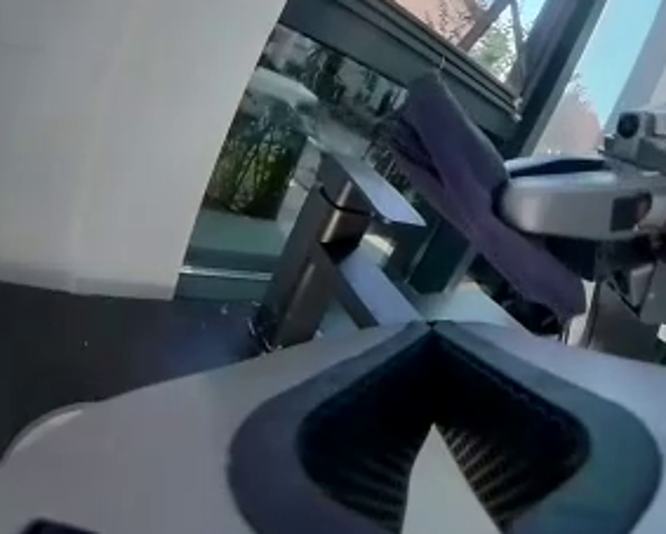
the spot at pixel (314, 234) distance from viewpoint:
28 centimeters
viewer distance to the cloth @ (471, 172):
16 centimeters
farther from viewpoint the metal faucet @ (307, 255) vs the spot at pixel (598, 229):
The metal faucet @ (307, 255)
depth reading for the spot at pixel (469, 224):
17 centimeters
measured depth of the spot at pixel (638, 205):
14 centimeters
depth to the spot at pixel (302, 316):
32 centimeters
